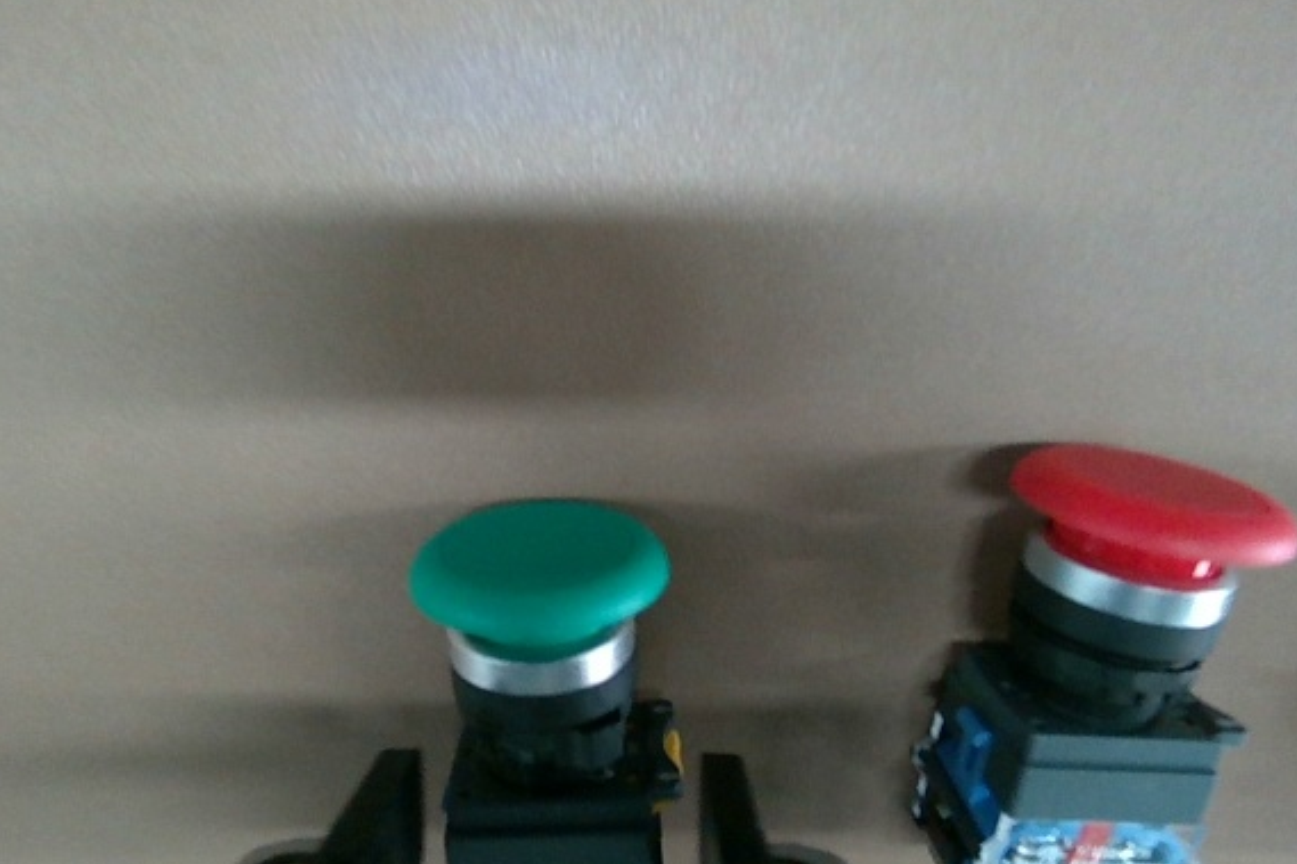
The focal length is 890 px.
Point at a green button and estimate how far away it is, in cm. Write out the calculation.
Pixel: (534, 580)
Endpoints: (411, 580), (666, 580)
Span in the image = 666 - 411 = 255 px
Physical span ≈ 3.8 cm
Depth = focal length × physical span / span in the image = 890 × 3.8 / 255 = 13.3 cm
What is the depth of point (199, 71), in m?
0.129
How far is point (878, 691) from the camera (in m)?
0.162
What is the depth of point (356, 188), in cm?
13.5
